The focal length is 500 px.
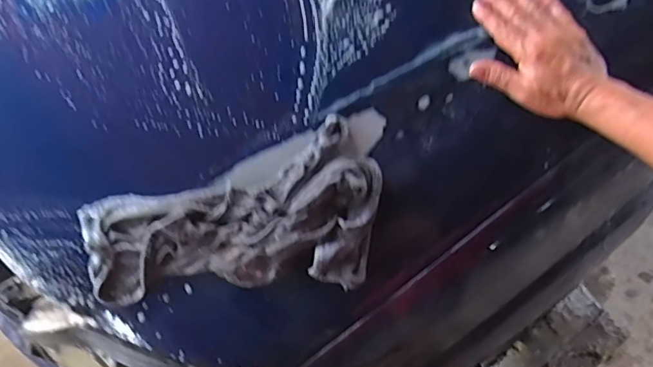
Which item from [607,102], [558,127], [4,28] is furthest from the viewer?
[4,28]

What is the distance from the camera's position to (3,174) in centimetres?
61.8

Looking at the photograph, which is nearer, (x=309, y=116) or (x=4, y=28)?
(x=309, y=116)

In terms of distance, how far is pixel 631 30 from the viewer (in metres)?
0.60

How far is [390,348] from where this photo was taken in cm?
64.3

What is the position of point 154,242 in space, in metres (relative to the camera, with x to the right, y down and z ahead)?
(-0.198, 0.068, 0.575)

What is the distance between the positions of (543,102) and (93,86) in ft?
1.75

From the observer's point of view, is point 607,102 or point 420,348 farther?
point 420,348

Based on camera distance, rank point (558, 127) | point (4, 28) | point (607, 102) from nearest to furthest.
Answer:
1. point (607, 102)
2. point (558, 127)
3. point (4, 28)

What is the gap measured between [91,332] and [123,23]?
15.40 inches

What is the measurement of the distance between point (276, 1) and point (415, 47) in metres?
0.18

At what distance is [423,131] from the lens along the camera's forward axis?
0.59m

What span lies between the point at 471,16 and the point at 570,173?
22.2cm

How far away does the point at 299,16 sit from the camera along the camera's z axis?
0.61 m

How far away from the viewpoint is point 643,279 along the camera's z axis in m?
1.81

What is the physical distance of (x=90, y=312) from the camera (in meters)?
0.62

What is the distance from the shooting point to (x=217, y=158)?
0.58 m

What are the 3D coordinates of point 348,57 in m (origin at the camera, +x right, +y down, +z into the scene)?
(0.026, -0.151, 0.598)

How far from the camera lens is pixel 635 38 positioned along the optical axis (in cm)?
60.3

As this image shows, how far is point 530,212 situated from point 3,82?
0.68 metres

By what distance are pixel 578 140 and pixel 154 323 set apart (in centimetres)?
54.3

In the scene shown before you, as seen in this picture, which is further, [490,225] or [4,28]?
[4,28]

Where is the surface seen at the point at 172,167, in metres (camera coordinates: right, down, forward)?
(-0.181, -0.019, 0.589)
